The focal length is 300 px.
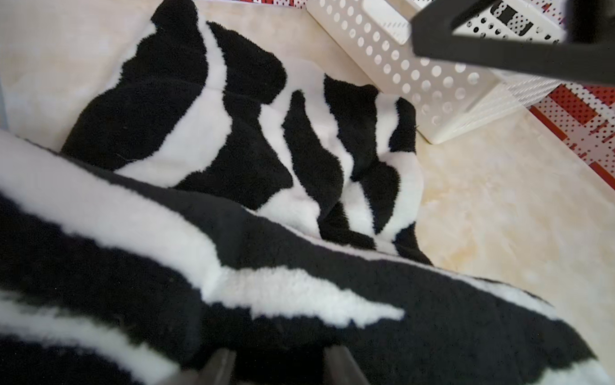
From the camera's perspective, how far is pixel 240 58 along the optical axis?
258 mm

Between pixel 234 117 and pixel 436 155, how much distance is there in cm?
20.7

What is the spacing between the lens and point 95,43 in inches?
8.70

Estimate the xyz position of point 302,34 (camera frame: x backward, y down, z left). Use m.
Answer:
(-0.355, -0.172, 0.008)

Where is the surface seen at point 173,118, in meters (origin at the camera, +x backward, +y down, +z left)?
(-0.184, -0.044, 0.085)

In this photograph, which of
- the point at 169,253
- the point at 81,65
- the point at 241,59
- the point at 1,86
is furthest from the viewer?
the point at 241,59

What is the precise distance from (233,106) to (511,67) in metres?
0.16

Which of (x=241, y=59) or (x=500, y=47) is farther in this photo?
(x=241, y=59)

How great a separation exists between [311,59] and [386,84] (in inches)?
3.31

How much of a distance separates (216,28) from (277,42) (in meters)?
0.08

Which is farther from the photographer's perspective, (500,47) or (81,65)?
(81,65)

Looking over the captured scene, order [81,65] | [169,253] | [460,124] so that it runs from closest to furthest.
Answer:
[169,253] < [81,65] < [460,124]

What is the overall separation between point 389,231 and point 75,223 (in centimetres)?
17.4

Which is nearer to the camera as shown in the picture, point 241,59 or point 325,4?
point 241,59

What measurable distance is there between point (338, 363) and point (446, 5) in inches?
5.34

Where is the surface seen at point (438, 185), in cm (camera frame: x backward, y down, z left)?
(-28.7, -0.6, -11.5)

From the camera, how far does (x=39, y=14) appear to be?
21.4cm

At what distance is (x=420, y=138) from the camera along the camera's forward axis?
1.058ft

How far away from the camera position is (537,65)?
0.12 m

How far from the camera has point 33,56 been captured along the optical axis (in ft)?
0.62

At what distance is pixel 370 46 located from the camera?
0.34m

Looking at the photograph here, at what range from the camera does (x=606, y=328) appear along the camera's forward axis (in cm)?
26.8

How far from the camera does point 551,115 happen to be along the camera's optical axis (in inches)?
20.92
